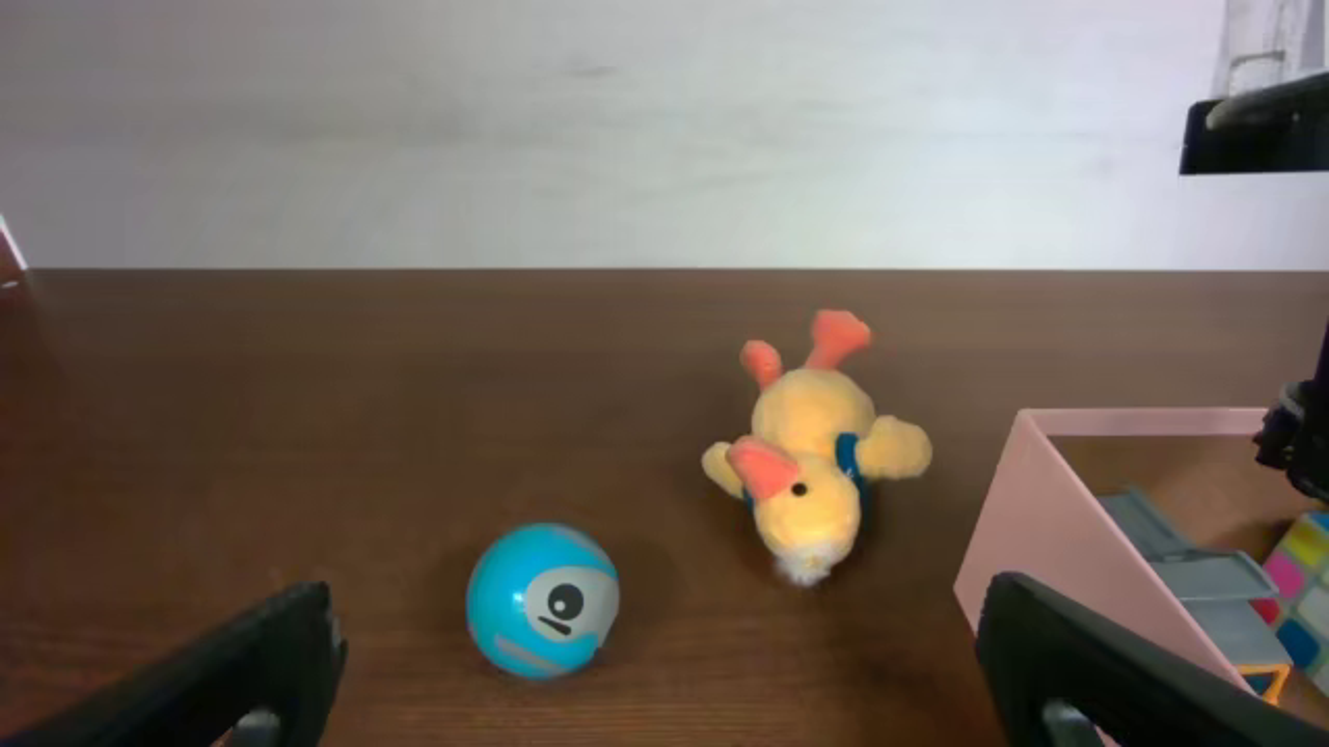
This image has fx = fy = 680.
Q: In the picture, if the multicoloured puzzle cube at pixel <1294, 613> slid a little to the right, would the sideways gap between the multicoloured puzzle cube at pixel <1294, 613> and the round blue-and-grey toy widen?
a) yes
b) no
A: a
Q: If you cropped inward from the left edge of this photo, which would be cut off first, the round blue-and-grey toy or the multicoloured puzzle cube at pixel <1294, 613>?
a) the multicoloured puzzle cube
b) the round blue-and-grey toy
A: b
